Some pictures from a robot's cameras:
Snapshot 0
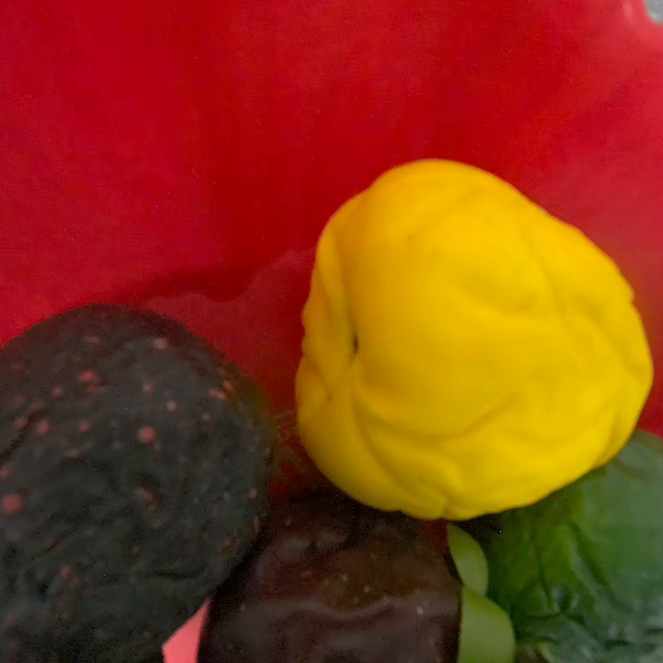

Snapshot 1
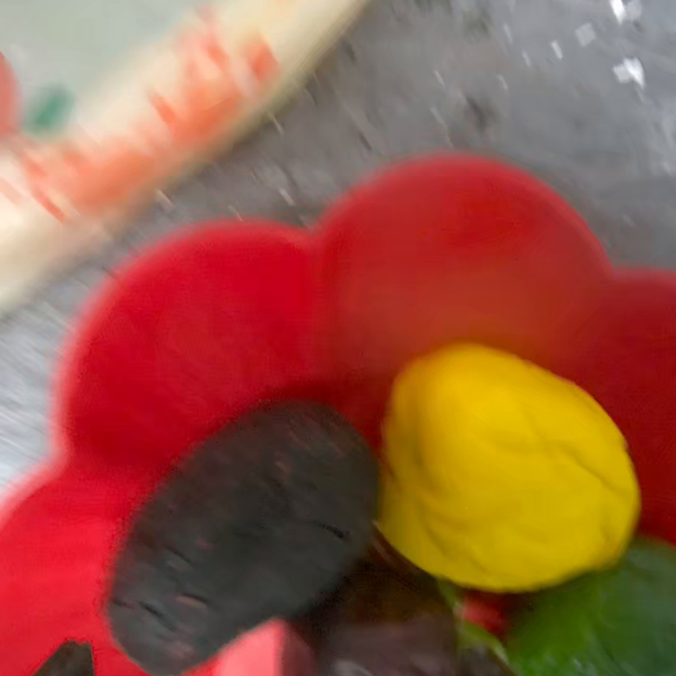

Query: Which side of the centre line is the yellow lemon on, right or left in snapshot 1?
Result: right
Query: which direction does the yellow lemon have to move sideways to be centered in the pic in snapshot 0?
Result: left
